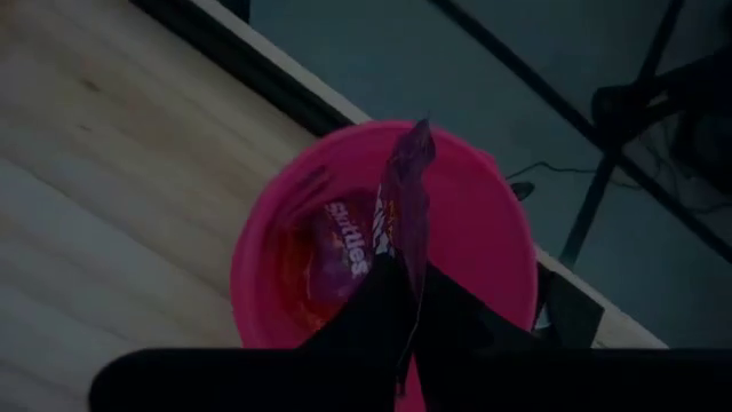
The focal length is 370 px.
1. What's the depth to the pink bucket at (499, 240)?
~21 centimetres.
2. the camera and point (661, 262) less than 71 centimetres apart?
No.
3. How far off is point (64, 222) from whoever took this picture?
~23 centimetres.
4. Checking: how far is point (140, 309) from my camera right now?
~24 centimetres.
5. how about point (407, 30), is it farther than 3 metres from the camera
No.
